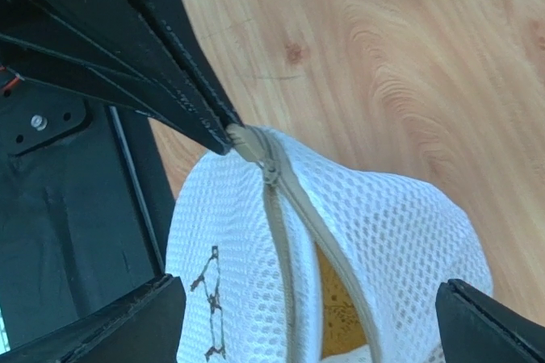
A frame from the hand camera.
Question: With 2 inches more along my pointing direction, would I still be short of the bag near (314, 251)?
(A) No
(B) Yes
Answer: (A)

